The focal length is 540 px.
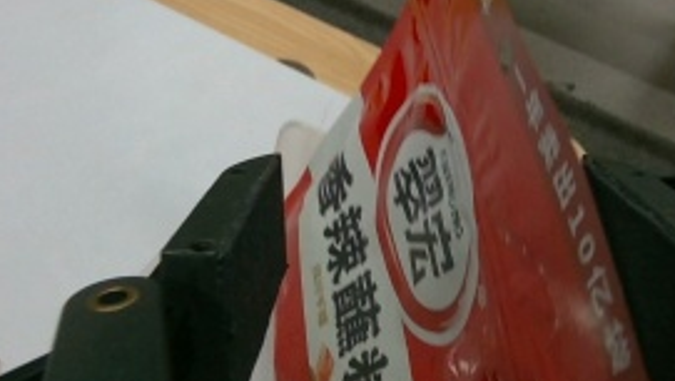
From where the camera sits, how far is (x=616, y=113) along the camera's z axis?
4.443 feet

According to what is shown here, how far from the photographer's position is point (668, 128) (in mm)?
1345

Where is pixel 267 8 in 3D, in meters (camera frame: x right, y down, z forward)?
(-0.062, -0.165, 0.488)

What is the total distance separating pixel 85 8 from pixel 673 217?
1.489 feet

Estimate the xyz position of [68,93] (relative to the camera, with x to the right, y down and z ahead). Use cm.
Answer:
(-18.0, -6.6, 37.6)

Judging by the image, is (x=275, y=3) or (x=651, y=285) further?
(x=275, y=3)

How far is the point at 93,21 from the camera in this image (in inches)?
16.60

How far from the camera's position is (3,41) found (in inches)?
15.63

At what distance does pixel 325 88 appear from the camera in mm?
410

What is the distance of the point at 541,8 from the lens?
1590 millimetres

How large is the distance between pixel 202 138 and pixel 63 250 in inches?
4.20

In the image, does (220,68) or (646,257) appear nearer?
(646,257)

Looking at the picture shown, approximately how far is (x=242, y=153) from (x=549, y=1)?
5.123 ft

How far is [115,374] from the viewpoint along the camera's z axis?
0.190 feet

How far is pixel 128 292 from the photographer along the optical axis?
70 mm

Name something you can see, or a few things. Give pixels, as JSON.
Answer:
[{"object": "packet", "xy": [442, 272]}]

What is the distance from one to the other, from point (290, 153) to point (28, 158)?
176 millimetres

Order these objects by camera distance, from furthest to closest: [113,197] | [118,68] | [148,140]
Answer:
[118,68] > [148,140] > [113,197]
